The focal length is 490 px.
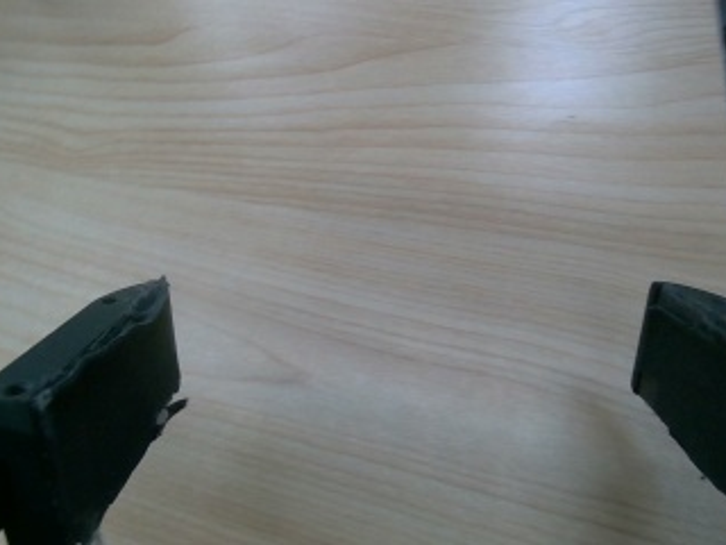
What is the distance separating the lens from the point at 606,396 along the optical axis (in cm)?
10.8

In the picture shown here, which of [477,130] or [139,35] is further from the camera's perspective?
[139,35]

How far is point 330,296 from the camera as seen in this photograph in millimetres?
129

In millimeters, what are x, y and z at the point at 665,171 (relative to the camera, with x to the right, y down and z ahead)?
(86, -29, 138)

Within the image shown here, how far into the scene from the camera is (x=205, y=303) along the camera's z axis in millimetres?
133

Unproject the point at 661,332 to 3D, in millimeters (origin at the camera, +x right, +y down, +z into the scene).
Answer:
(50, 10, 83)

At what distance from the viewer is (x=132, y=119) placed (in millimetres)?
178

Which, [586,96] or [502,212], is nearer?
[502,212]

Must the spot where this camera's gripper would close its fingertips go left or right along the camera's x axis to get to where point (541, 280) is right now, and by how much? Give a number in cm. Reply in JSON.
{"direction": "right", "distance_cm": 3.6}

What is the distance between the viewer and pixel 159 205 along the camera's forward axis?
154mm

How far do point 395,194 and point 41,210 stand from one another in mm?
115

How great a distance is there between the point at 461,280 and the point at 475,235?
0.049 ft

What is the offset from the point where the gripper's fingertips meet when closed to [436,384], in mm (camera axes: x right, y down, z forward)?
(8, 17, 1)

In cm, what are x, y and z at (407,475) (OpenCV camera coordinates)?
(0.9, 4.3, 10.4)

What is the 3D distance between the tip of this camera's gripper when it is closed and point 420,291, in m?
0.016

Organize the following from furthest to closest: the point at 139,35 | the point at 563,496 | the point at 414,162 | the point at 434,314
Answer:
the point at 139,35, the point at 414,162, the point at 434,314, the point at 563,496

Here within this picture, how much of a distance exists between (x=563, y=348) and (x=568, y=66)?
104mm

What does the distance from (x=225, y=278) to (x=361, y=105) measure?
0.249 feet

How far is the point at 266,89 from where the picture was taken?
17.7 centimetres

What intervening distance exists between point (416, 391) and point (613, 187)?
8.1 cm

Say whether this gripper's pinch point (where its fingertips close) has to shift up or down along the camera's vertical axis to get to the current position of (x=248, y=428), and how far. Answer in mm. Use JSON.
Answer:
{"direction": "down", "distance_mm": 27}

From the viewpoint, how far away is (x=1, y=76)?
0.667 feet

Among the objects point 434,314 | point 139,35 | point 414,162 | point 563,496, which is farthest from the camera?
point 139,35

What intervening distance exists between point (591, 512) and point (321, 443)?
0.057 metres

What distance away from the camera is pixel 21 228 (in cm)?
15.6

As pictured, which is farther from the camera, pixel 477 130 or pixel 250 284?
pixel 477 130

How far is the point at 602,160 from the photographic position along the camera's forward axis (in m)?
0.143
